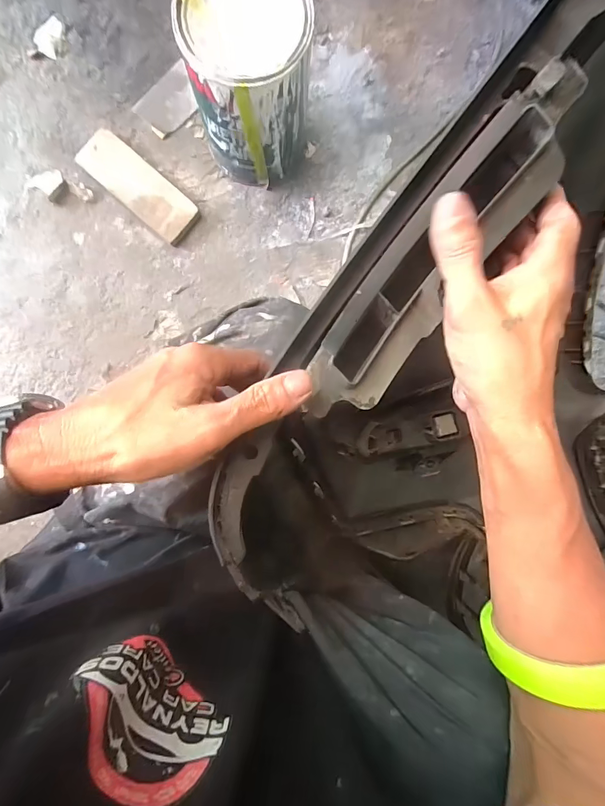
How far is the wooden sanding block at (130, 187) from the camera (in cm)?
63.9
